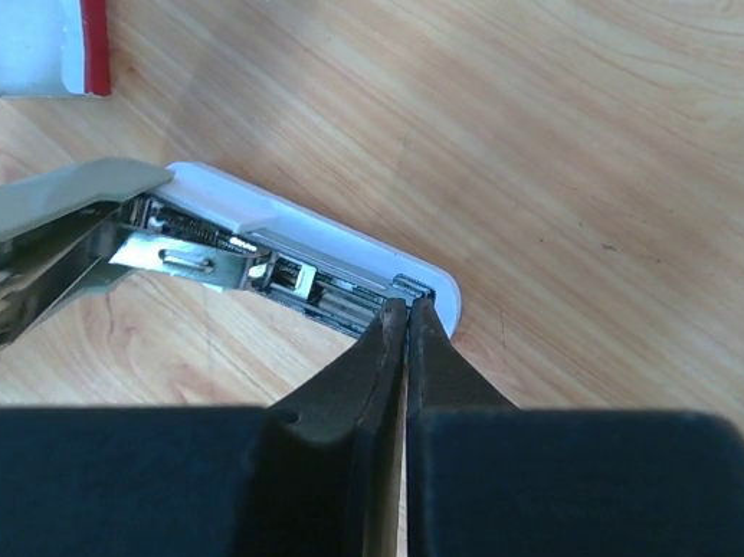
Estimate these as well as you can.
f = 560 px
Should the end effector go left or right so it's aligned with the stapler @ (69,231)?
Left.
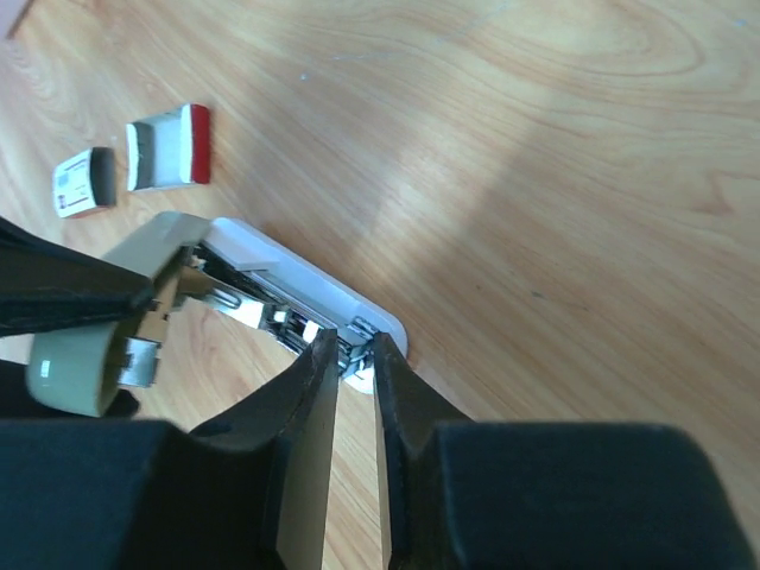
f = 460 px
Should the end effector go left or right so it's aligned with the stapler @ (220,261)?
Left.
